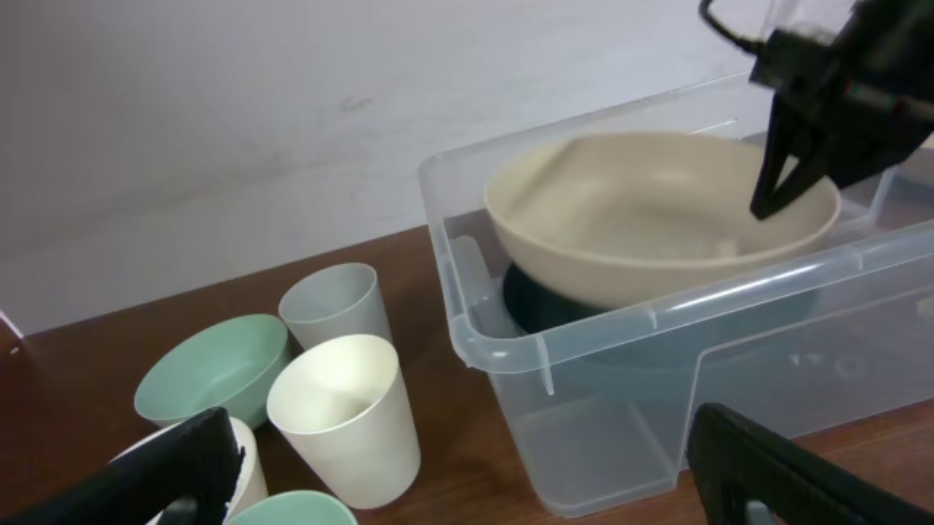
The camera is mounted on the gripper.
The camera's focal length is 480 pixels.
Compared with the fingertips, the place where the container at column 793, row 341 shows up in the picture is higher.
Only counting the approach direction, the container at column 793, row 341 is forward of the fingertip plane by 10.5 centimeters.
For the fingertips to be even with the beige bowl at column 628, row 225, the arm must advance 29.0 centimeters.
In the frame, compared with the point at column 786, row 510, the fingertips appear higher.
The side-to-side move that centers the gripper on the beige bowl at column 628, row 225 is 13.0 centimeters to the right.
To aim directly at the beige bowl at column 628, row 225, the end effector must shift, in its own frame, down.
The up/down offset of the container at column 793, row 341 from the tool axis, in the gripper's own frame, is 5.3 centimeters down.
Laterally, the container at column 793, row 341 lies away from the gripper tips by 14.7 centimeters to the right.
